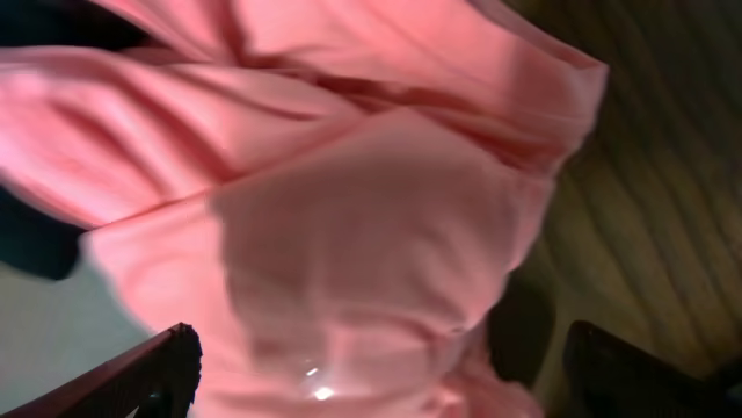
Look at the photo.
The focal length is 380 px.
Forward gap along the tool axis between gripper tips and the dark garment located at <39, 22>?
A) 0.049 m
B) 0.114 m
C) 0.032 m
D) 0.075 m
C
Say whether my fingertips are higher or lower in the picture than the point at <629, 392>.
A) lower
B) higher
B
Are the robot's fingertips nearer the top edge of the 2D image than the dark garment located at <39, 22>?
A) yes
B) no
B
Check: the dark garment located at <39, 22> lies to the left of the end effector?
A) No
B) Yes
B
